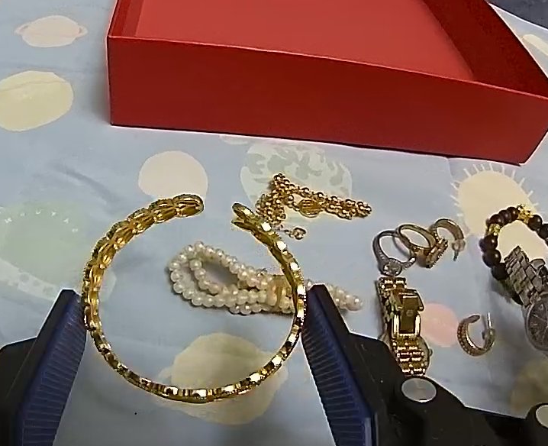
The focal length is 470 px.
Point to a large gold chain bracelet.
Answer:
[187, 388]

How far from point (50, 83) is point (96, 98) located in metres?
0.028

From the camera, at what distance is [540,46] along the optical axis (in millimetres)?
392

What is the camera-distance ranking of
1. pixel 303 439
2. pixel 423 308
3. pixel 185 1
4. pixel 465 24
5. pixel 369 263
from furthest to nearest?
1. pixel 465 24
2. pixel 185 1
3. pixel 369 263
4. pixel 423 308
5. pixel 303 439

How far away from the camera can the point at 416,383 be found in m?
0.083

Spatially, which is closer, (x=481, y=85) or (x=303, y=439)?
(x=303, y=439)

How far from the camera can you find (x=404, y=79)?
7.92 inches

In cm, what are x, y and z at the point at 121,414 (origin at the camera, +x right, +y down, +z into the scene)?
(-4.6, 6.2, 13.7)

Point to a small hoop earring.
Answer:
[475, 332]

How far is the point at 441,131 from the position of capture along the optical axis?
9.09 inches

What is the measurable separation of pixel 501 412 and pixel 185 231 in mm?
150

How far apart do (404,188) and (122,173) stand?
0.133 metres

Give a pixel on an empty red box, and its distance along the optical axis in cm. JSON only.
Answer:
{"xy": [317, 98], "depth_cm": 20.7}

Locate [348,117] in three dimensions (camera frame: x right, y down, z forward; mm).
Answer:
(36, -49, 218)

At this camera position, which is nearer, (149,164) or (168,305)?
(168,305)

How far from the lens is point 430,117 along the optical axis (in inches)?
8.76

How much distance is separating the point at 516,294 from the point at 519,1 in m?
0.852

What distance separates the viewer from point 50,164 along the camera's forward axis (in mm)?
187

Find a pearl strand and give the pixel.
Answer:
(233, 285)

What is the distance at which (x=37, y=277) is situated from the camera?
156mm

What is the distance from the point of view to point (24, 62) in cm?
22.2
